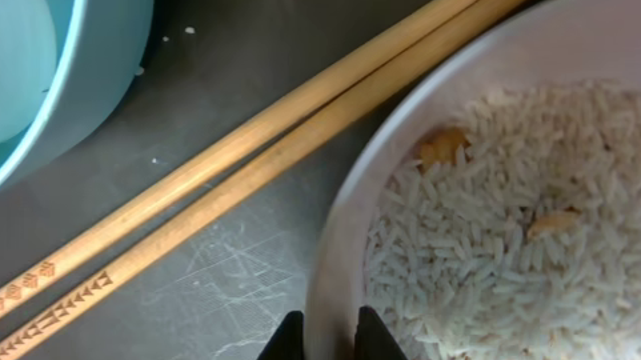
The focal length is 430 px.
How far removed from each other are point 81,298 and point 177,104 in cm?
6.6

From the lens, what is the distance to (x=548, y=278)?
0.111 metres

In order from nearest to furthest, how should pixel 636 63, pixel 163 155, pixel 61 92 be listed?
pixel 61 92
pixel 636 63
pixel 163 155

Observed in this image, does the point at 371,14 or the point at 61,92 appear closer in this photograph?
the point at 61,92

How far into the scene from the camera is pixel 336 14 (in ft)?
0.363

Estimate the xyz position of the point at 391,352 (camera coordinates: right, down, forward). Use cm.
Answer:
(1.2, 3.0, 7.5)

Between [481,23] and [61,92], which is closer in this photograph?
[61,92]

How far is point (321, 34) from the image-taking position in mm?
112

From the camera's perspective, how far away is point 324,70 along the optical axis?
11.2cm

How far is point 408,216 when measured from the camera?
0.363 ft

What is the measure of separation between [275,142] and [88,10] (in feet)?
0.184

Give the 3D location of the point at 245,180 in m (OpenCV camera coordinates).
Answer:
(-0.021, 0.000, 0.119)

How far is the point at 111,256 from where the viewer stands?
127 millimetres

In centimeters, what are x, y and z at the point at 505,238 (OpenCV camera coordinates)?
(4.8, 1.5, 11.0)

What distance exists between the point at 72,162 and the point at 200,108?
0.136 feet

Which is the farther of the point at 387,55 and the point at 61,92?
the point at 387,55

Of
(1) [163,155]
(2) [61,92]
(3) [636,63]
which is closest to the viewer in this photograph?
(2) [61,92]

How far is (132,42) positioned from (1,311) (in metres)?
0.097

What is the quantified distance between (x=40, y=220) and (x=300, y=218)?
0.256 ft

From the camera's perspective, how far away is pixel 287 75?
0.114 metres

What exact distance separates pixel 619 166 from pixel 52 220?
15.7cm

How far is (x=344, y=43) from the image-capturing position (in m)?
0.112

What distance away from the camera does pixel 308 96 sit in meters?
0.113
